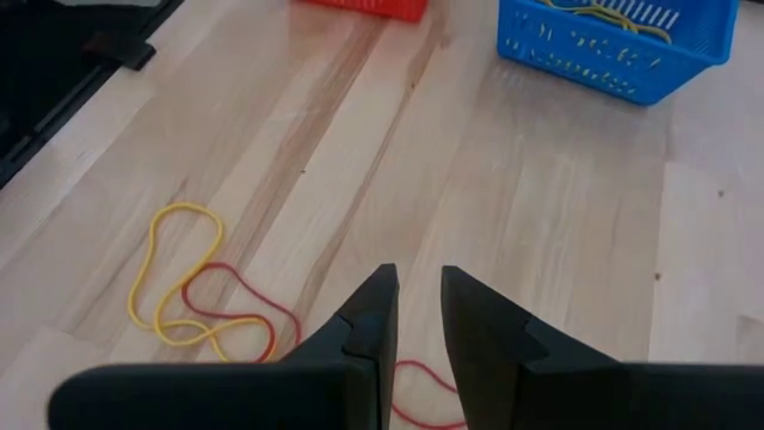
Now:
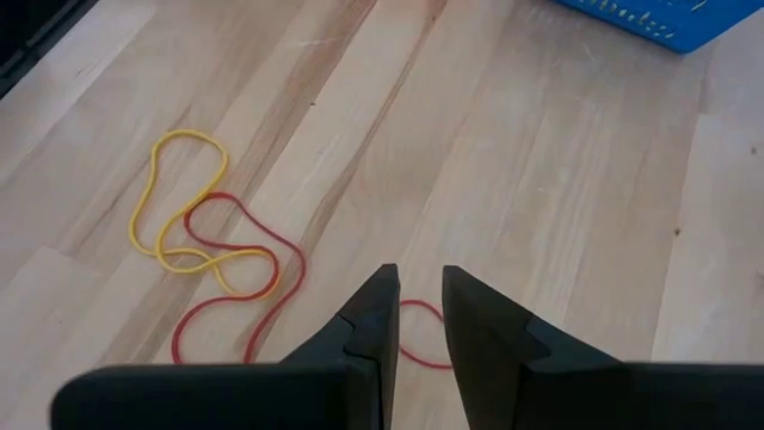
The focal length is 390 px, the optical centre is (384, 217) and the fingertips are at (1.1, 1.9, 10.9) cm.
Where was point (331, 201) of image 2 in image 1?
[323, 265]
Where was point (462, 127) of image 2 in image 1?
[446, 186]
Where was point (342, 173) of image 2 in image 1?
[332, 237]
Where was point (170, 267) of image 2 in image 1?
[169, 340]
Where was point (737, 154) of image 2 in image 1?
[706, 198]
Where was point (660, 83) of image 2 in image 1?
[628, 134]
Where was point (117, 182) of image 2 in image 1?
[117, 257]
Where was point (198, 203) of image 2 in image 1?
[196, 274]
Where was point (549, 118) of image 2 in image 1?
[527, 173]
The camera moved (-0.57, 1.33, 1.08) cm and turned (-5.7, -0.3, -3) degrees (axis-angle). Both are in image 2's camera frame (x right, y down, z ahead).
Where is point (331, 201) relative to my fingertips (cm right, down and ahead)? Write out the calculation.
In image 1: (323, 265)
Lens distortion: small
Corrected for the turn = (323, 265) rotated by (5.7, 0.3, 3) degrees = (324, 223)
Shift in y = 223 - 201 = 22 px
Pixels from centre = 223 - 217 = 6 px
Depth = (focal length * move down - pixels from centre * move ahead) / shift = (390 * 1.33 - 6 * 1.08) / 22 = (518.7 - 6.48) / 22 = 512.22 / 22 = 23.3 cm
Right of the camera = (x - centre x) * depth / focal length = (331 - 384) * 23.3 / 390 = -3.2 cm
Down from the camera = (y - centre y) * depth / focal length = (201 - 217) * 23.3 / 390 = -1.0 cm
Offset = (right, down, depth) - fingertips = (-3.2, -1.0, 23.3) - (1.1, 1.9, 10.9) = (-4.3, -2.9, 12.4) cm
Would the fingertips close on that exact spot? no
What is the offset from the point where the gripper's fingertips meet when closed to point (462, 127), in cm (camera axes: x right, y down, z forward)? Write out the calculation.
In image 1: (446, 186)
Lens distortion: small
Corrected for the turn = (446, 186) rotated by (5.7, 0.3, 3) degrees = (451, 150)
Shift in y = 150 - 127 = 23 px
Pixels from centre = 150 - 217 = -67 px
Depth = (focal length * move down - pixels from centre * move ahead) / shift = (390 * 1.33 - (-67) * 1.08) / 23 = (518.7 - (-72.36)) / 23 = 591.06 / 23 = 25.7 cm
Right of the camera = (x - centre x) * depth / focal length = (462 - 384) * 25.7 / 390 = 5.1 cm
Down from the camera = (y - centre y) * depth / focal length = (127 - 217) * 25.7 / 390 = -5.9 cm
Offset = (right, down, depth) - fingertips = (5.1, -5.9, 25.7) - (1.1, 1.9, 10.9) = (4.0, -7.8, 14.8) cm
Would the fingertips close on that exact spot? no
